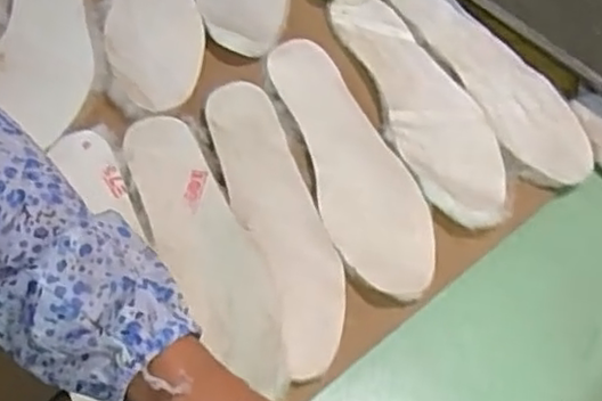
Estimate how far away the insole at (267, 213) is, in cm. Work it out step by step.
Endpoints: (233, 81), (331, 365)
Actual span ≈ 26.2 cm
Span in pixels = √((331 - 233)² + (365 - 81)²) = 300 px
Focal length ≈ 760 px
Distance from the camera = focal length · actual span / span in pixels = 760 · 26.2 / 300 = 66.4 cm
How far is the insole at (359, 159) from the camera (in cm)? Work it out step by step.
Endpoints: (281, 43), (421, 298)
Actual span ≈ 26.5 cm
Span in pixels = √((421 - 281)² + (298 - 43)²) = 291 px
Distance from the camera = focal length · actual span / span in pixels = 760 · 26.5 / 291 = 69.2 cm
